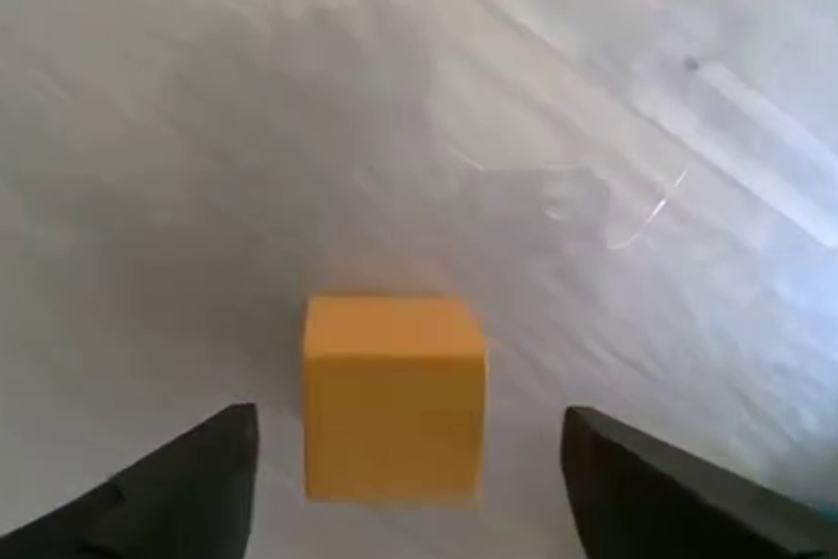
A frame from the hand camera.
What is the depth value of the orange cube at (392, 398)? Answer in inches. Just the number.
Answer:
3.9
Give me the side offset to the orange cube at (392, 398), measured from the fingertips. Answer in inches.
Answer:
left: 0.2
In the wrist-mounted camera's picture, how far above or below the tool's aim does the orange cube at (392, 398) appear? Answer in inches.
Answer:
up: 0.4
